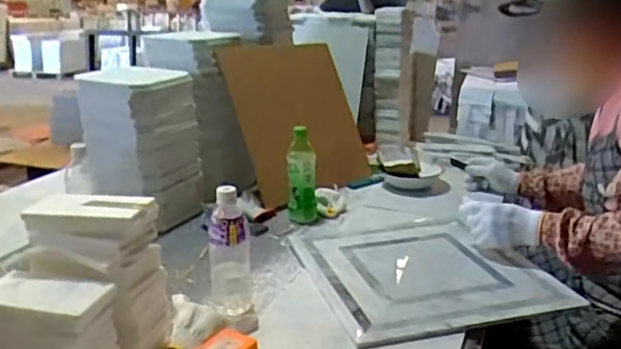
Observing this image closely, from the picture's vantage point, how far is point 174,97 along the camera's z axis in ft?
4.344

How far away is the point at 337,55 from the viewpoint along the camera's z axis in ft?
6.848

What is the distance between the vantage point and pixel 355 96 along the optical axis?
81.19 inches

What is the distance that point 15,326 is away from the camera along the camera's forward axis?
663 mm

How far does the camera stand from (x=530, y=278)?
3.287 ft

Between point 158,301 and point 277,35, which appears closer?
point 158,301

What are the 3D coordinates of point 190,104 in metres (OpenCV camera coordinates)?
(-0.287, -0.166, 1.413)

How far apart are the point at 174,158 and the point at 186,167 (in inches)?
1.83

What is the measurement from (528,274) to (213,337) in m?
0.543

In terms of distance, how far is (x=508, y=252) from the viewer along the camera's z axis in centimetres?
107.7

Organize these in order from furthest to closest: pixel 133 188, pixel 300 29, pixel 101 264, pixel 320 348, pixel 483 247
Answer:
pixel 300 29, pixel 133 188, pixel 483 247, pixel 320 348, pixel 101 264

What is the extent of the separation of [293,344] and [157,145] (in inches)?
23.46

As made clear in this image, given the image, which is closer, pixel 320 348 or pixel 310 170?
pixel 320 348

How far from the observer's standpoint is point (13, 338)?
26.63 inches

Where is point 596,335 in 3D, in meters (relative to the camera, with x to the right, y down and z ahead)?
(0.509, 0.286, 1.063)

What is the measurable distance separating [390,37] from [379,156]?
0.367 m

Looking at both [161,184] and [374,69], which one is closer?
[161,184]

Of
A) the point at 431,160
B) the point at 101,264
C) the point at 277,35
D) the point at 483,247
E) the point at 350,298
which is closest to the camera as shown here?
the point at 101,264

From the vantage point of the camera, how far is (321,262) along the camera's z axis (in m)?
1.093

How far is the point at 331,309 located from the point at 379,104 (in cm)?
94.2

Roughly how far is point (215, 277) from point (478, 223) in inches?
18.60

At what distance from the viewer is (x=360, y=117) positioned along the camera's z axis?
1922 mm

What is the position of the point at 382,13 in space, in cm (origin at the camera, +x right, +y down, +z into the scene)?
(22.1, -49.4, 182.5)
